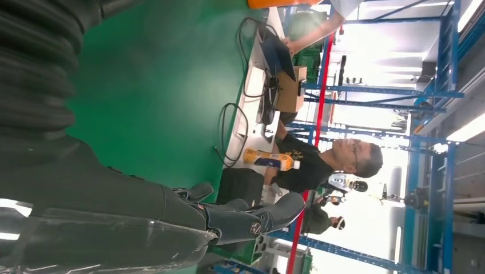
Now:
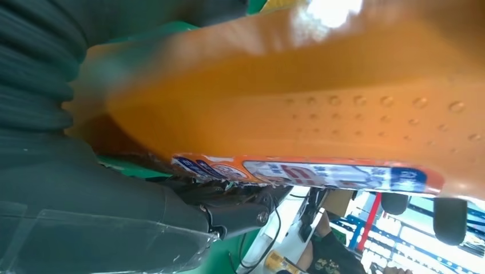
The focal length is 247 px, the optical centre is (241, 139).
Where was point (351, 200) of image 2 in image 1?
[298, 96]
